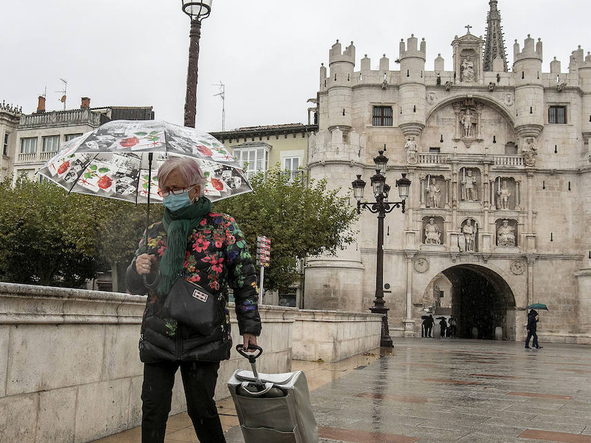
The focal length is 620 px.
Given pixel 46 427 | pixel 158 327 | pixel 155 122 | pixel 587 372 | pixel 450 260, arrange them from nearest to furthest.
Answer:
pixel 158 327, pixel 46 427, pixel 155 122, pixel 587 372, pixel 450 260

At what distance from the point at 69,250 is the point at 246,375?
28333 millimetres

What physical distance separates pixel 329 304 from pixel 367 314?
15.9 metres

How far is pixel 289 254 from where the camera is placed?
2821cm

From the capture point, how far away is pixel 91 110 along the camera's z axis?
150 ft

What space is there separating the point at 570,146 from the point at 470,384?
3173cm

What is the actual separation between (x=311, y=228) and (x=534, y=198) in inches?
654

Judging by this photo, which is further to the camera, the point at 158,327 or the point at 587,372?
the point at 587,372

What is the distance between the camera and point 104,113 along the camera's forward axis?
45.9m

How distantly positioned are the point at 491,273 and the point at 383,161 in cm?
2038

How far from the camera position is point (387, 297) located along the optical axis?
119 feet

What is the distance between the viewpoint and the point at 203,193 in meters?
3.53

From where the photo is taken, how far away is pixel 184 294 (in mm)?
3278

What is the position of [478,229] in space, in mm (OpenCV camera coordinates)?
(11049, 495, 37258)

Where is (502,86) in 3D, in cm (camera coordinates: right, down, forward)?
(1278, -831, 3858)

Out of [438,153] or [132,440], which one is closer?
[132,440]

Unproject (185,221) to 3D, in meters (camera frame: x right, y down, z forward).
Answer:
(-0.60, 0.00, 3.40)

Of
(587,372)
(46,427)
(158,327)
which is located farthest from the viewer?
(587,372)

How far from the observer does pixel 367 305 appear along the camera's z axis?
35.7 meters

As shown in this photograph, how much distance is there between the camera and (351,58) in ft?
128

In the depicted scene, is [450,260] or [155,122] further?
[450,260]

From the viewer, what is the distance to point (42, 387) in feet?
13.9

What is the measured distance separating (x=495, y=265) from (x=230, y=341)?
35.6 metres
